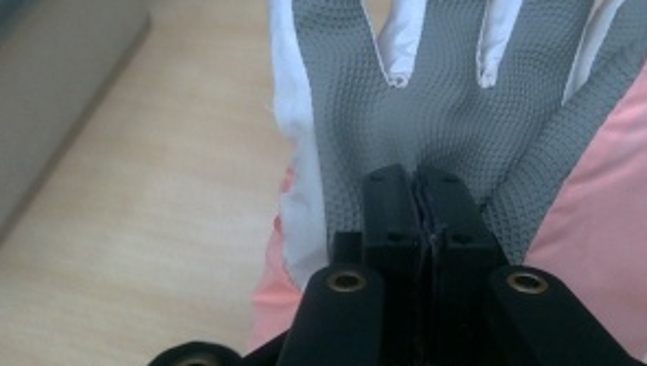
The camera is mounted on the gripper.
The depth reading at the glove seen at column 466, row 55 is 13.9 cm.
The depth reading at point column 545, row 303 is 6.4 cm.
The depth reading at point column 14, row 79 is 26.1 cm.
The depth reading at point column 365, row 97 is 13.3 cm.
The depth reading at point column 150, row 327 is 23.0 cm.
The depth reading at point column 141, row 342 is 22.7 cm.
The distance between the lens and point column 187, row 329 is 22.6 cm.
